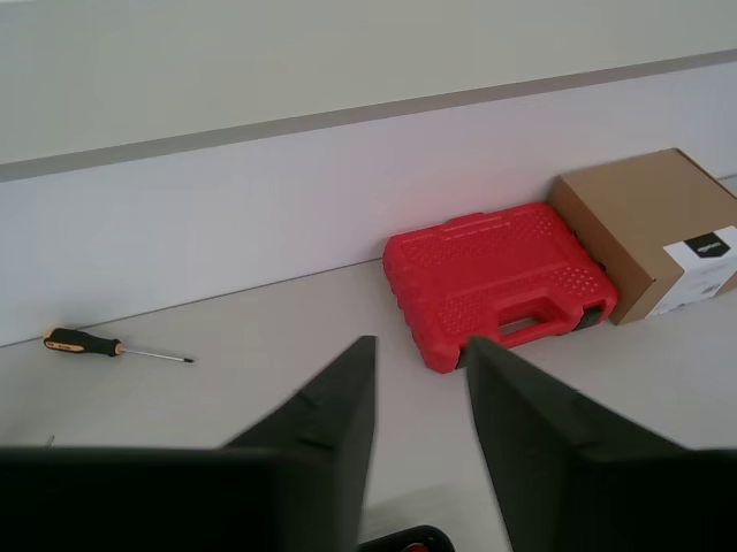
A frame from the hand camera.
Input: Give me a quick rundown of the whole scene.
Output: A pale surface runs along a white wall or panel, with a screwdriver on the left and a red plastic case next to a cardboard box on the right. Dark gripper fingers fill much of the lower part of the view. Part of a black object with some red on it shows at the bottom edge.
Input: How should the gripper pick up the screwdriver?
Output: Close the jaws across the thick handle rather than the thin shaft, and lift it slowly.
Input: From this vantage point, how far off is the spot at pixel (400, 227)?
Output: 653 mm
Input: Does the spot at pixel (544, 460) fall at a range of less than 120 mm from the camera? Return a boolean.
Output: true
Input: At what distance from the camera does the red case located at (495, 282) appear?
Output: 598 mm
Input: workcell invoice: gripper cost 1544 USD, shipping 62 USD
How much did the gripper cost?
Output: 1544 USD
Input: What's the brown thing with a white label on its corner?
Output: A cardboard box
